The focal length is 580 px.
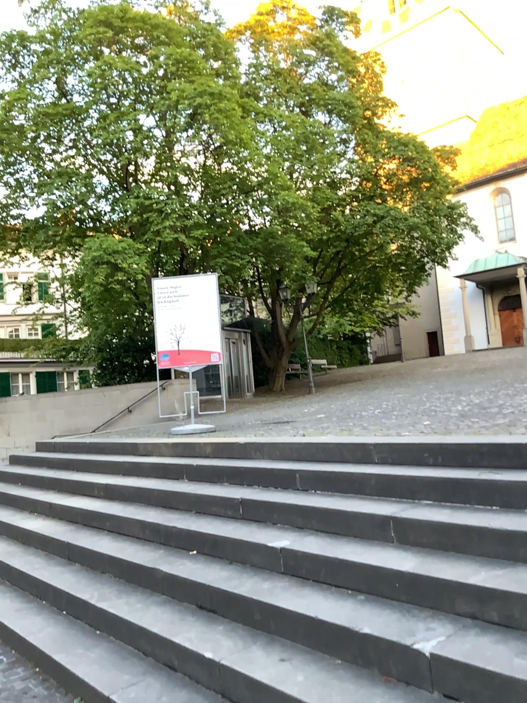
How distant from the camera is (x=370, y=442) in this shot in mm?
3889

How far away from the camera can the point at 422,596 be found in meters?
2.53

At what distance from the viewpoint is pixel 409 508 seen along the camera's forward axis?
3.15 m

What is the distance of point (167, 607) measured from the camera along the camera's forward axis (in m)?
3.30

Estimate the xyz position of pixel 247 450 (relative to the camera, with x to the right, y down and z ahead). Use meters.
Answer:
(-0.12, 0.86, 4.73)

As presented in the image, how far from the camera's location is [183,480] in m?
4.82

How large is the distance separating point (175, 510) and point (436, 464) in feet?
6.55

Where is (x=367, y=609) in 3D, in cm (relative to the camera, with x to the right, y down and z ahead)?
(46, 116, 255)

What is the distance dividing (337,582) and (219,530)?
109 cm

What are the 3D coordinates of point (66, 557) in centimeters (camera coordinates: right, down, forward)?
(-148, 161, 440)

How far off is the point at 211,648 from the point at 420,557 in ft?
3.45

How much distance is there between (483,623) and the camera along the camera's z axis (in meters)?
2.29

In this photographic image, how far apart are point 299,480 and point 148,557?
1.13 m

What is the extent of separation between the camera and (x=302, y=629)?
2627mm

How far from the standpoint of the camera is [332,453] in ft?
13.5

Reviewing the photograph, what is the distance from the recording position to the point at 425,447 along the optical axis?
3588 millimetres
